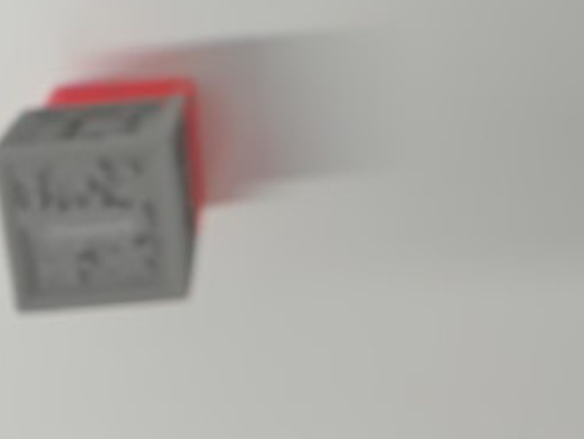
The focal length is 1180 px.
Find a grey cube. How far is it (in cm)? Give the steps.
Position in the image: (92, 177)
Edge pixels: (2, 211), (189, 195)
Size in the image = sqrt((189 - 2)**2 + (211 - 195)**2) = 188 px
True size ~ 5.7 cm
Distance = focal length * true size / size in the image = 1180 * 5.7 / 188 = 35.8 cm
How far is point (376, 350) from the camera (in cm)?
48.6
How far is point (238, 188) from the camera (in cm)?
47.0
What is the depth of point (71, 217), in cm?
36.3
